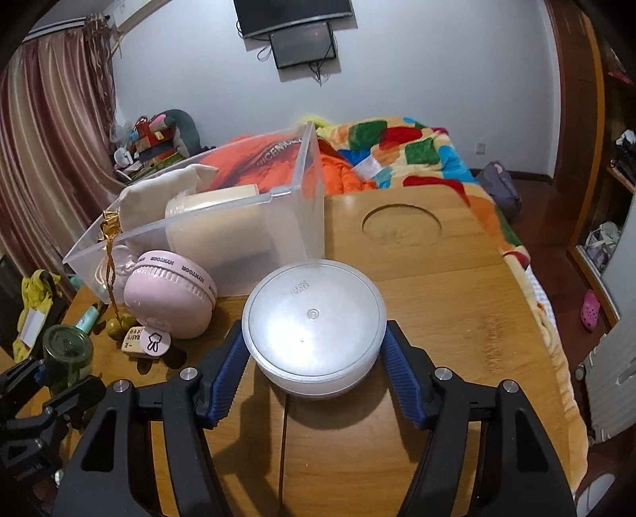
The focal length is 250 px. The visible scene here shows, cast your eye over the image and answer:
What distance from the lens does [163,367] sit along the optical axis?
0.136 meters

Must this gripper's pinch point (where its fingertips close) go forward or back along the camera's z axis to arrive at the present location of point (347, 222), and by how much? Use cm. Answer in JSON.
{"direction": "forward", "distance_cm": 8.6}

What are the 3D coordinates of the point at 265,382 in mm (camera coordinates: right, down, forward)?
(-26, 64, 121)

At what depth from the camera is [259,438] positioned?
0.318 feet

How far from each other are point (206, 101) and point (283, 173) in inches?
70.39

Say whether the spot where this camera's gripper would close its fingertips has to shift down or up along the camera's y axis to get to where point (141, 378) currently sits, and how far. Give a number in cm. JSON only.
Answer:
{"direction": "down", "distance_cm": 4.6}

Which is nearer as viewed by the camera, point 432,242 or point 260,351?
point 260,351

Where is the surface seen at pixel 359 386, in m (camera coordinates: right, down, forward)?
(0.023, 0.062, 0.112)

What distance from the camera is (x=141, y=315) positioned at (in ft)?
0.383

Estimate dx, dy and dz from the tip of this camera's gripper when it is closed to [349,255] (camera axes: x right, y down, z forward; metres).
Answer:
(0.026, -0.043, 0.054)

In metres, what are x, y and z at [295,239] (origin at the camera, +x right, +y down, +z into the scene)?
(-0.009, -0.013, 0.129)

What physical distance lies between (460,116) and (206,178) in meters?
1.884

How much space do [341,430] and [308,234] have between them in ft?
0.327

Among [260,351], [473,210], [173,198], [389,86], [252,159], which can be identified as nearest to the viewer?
[260,351]

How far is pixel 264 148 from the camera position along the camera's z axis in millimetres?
236

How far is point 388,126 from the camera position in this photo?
29.38 inches

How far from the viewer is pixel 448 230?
18.0cm

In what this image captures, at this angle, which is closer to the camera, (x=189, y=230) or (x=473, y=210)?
(x=189, y=230)

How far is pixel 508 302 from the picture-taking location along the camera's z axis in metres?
0.121

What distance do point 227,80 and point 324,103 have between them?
2.390 ft

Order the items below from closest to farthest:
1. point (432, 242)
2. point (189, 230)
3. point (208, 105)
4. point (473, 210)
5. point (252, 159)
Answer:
point (189, 230)
point (432, 242)
point (252, 159)
point (473, 210)
point (208, 105)

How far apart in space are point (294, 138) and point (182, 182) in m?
0.122

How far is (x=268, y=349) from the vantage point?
0.095 metres

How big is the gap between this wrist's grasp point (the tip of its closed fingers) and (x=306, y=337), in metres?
0.033

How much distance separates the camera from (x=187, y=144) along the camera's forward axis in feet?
4.881

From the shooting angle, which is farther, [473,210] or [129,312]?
[473,210]

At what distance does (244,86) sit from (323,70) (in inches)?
22.25
